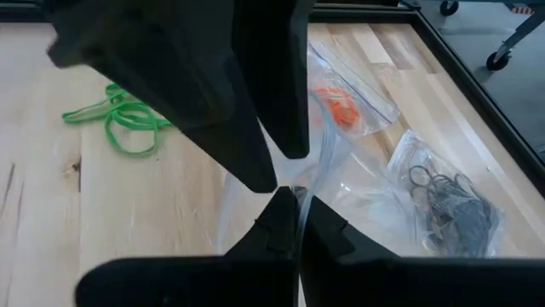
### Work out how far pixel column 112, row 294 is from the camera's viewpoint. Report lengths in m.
0.036

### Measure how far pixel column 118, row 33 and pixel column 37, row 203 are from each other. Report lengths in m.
0.245

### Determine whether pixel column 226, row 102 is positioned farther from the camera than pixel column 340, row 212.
No

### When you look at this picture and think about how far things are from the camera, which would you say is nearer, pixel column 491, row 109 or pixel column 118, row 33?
pixel column 118, row 33

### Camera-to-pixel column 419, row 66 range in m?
0.455

